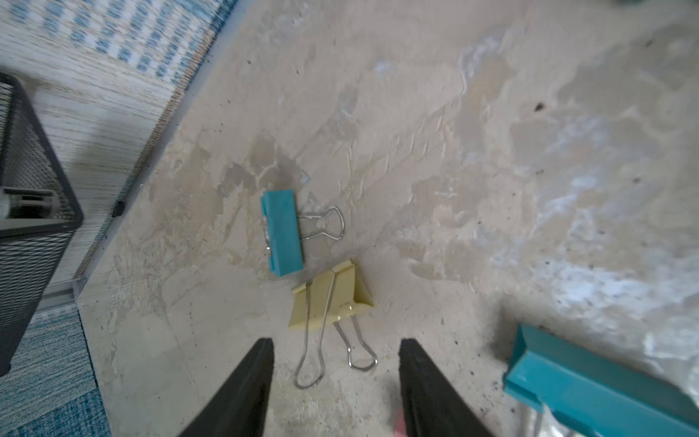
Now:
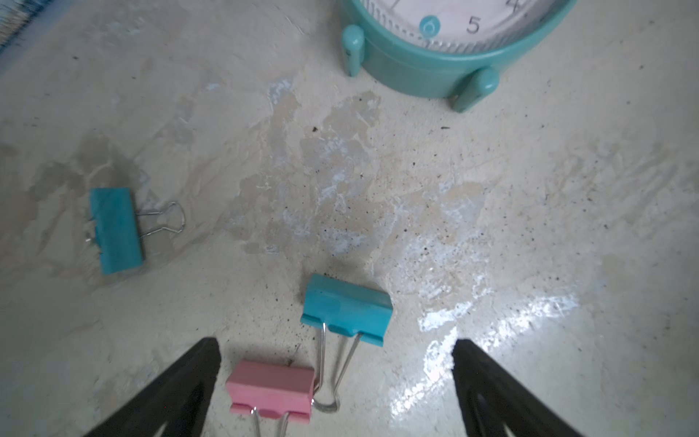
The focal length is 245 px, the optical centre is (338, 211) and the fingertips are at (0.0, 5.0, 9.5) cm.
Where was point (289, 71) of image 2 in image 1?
[497, 24]
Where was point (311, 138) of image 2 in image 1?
[531, 121]
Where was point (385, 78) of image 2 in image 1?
out of view
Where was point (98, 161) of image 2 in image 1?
[266, 162]
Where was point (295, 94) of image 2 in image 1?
[507, 57]
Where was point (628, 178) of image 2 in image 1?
out of view
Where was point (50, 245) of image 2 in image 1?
[231, 237]
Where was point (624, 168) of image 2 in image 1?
out of view
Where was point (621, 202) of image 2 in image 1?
out of view
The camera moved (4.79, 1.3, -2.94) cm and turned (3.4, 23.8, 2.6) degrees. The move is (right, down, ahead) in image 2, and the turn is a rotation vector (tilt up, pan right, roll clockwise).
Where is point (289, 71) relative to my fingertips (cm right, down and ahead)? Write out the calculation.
In image 1: (497, 24)
Lens distortion: small
Corrected for the turn = (497, 24) rotated by (-3.4, -23.8, -2.6) degrees = (368, 67)
Disparity in x = 368 - 289 = 79 px
Pixels from centre = 368 - 338 = 30 px
Depth = (focal length * move right - pixels from centre * move ahead) / disparity = (245 * 4.79 - 30 * (-2.94)) / 79 = (1173.55 - (-88.2)) / 79 = 1261.75 / 79 = 16.0 cm
Right of the camera ≈ -3.2 cm
Down from the camera ≈ -8.6 cm
Offset = (right, down, depth) - fingertips = (-3.2, -8.6, 16.0) - (0.0, 5.0, 9.5) = (-3.2, -13.6, 6.5) cm
Would the fingertips close on that exact spot? no
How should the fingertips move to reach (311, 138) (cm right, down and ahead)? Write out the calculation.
In image 1: (531, 121)
Lens distortion: small
Corrected for the turn = (531, 121) rotated by (-3.4, -23.8, -2.6) degrees = (396, 147)
Disparity in x = 396 - 311 = 85 px
Pixels from centre = 396 - 338 = 58 px
Depth = (focal length * move right - pixels from centre * move ahead) / disparity = (245 * 4.79 - 58 * (-2.94)) / 85 = (1173.55 - (-170.52)) / 85 = 1344.07 / 85 = 15.8 cm
Right of the camera ≈ -1.7 cm
Down from the camera ≈ -4.5 cm
Offset = (right, down, depth) - fingertips = (-1.7, -4.5, 15.8) - (0.0, 5.0, 9.5) = (-1.7, -9.5, 6.3) cm
Would the fingertips close on that exact spot? no
